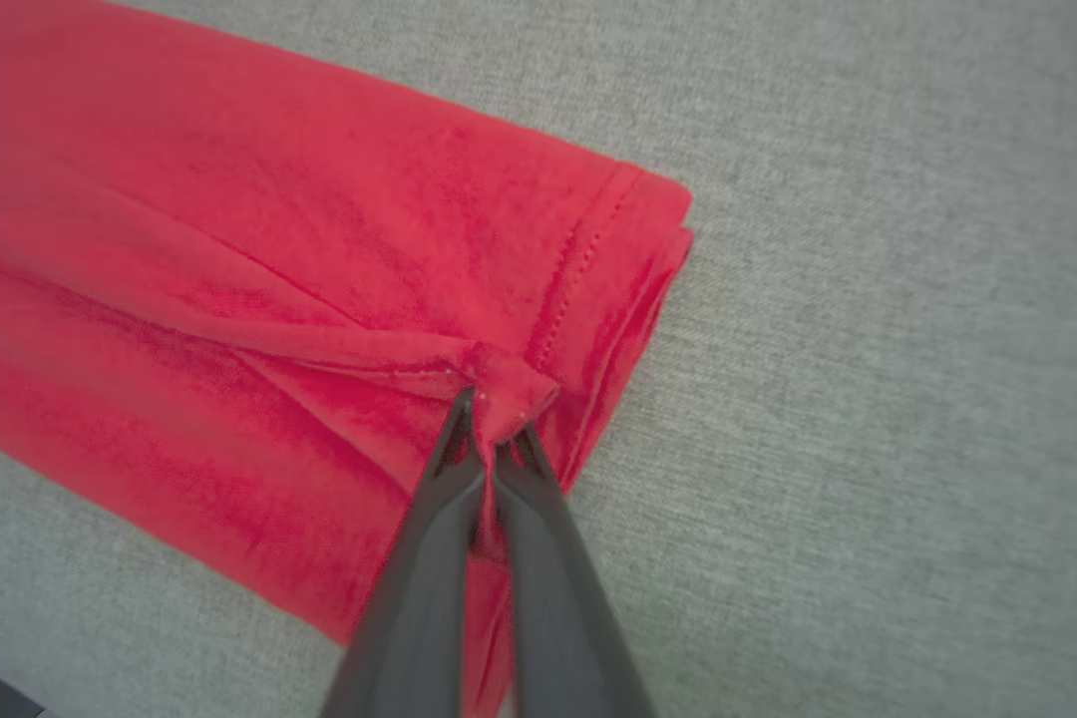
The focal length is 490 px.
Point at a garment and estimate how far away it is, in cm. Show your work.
Location: (197, 250)
Edges: (123, 515), (286, 52)
Size in pixels = sqrt((286 - 123)^2 + (515 - 52)^2) = 491 px
Actual size ≈ 13.2 cm
Distance = focal length * actual size / size in pixels = 490 * 13.2 / 491 = 13.2 cm
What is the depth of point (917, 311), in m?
0.106
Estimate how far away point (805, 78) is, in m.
0.118
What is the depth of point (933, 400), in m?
0.103
